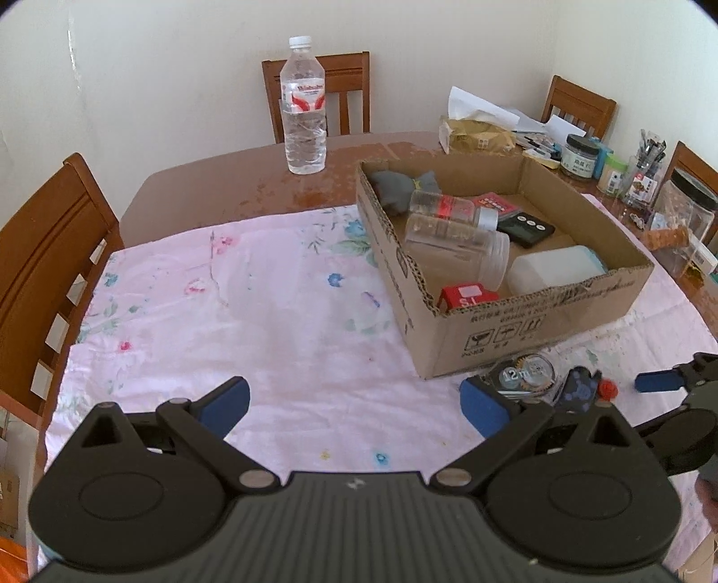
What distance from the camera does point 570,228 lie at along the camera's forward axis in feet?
1.114

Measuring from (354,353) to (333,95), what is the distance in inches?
44.52

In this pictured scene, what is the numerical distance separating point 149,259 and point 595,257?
508 millimetres

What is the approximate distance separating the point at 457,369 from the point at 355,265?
0.495 feet

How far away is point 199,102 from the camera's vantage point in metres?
0.981

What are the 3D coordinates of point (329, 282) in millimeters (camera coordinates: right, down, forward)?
(-24, -18, 321)

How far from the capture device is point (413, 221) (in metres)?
0.270

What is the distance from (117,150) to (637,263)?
5.082 ft

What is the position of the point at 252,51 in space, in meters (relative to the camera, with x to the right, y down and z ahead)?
(-0.363, -0.888, 0.905)

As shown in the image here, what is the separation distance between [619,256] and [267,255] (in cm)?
38.0

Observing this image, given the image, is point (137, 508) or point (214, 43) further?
point (214, 43)

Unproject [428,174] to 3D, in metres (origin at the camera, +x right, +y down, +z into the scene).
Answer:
(0.083, -0.143, 0.352)

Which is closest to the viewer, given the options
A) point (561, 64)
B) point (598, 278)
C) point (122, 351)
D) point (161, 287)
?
point (598, 278)

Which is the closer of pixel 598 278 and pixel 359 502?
pixel 359 502

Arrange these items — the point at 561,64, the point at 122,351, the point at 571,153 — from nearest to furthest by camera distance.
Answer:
the point at 122,351
the point at 571,153
the point at 561,64

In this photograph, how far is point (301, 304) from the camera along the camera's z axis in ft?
0.983

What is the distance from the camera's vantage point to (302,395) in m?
0.236

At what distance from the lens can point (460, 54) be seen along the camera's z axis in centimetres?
105.0

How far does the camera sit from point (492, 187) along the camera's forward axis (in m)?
0.415

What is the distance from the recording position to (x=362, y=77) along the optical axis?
1023 mm

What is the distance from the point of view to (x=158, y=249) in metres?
0.362

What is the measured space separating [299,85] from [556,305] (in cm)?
41.8

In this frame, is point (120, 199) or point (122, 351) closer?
point (122, 351)
